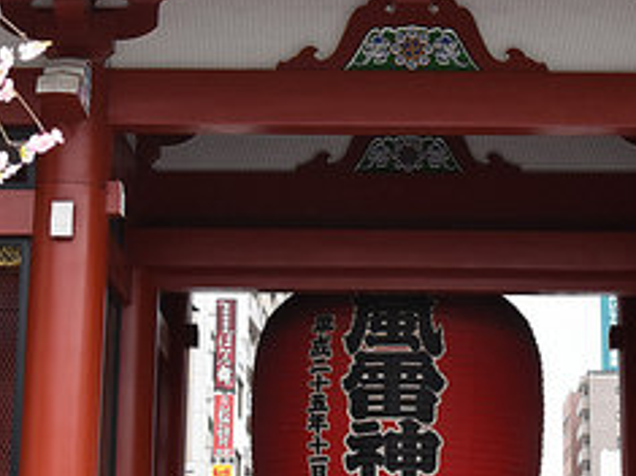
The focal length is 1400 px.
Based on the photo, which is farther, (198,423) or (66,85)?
(198,423)

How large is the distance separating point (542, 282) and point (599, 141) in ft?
4.05

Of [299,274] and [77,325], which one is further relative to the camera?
[299,274]

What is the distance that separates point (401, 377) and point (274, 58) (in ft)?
8.87

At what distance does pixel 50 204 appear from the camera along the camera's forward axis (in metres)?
8.02

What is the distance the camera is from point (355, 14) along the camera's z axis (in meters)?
8.29

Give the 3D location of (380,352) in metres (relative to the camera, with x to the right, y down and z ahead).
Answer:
(0.45, 0.83, 10.07)

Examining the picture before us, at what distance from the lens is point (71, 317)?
309 inches

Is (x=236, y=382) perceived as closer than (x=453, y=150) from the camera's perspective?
No

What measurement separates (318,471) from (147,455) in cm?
162

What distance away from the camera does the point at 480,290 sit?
1025 cm

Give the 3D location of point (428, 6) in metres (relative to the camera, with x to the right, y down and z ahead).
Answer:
(0.64, -1.33, 7.98)

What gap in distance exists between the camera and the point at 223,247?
10478 millimetres

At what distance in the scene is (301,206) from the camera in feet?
35.5

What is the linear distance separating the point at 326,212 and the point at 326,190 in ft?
0.56

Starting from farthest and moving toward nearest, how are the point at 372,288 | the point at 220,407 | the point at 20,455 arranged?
the point at 220,407
the point at 372,288
the point at 20,455

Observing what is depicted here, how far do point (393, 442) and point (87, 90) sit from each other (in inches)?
130

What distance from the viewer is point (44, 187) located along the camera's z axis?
26.5 feet

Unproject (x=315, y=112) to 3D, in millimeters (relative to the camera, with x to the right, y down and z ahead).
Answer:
(-13, -746, 8284)

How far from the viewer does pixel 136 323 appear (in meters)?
10.6

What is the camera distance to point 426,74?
27.1 feet

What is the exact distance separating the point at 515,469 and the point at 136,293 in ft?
10.2

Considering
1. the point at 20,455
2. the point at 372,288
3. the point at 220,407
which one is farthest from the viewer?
the point at 220,407
